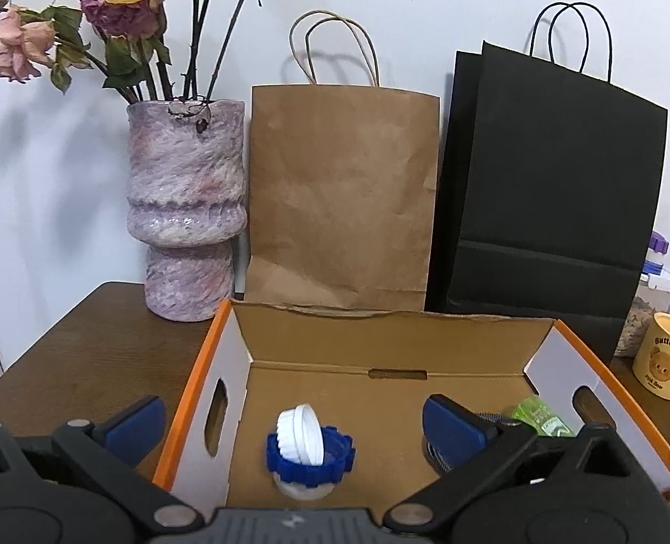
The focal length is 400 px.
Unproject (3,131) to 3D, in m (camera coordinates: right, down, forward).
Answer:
(-0.513, -0.237, 0.450)

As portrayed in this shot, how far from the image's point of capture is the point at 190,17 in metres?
0.405

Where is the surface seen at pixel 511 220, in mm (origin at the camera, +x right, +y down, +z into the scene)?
(180, -53, 381)

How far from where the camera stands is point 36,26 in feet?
0.754

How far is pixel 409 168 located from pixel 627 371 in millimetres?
386

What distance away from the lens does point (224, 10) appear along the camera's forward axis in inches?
15.92

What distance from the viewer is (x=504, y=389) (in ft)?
1.221

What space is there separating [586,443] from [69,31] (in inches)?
19.76

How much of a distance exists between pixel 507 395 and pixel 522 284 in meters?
0.118

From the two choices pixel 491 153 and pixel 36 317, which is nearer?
pixel 491 153

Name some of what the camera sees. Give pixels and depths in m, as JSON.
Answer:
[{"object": "black paper bag", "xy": [546, 192], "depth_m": 0.370}, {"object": "brown paper bag", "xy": [341, 198], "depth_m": 0.424}, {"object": "flipped-up white lid", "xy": [306, 449], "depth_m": 0.212}, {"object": "open cardboard box", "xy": [384, 341], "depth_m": 0.368}]

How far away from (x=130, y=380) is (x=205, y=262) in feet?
0.503

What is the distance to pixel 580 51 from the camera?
0.406m

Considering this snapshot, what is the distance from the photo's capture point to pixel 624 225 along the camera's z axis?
0.371m

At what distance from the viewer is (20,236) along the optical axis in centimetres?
51.6

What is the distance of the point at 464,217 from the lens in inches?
15.03

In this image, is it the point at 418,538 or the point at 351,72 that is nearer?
the point at 418,538

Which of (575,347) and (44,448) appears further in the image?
(575,347)
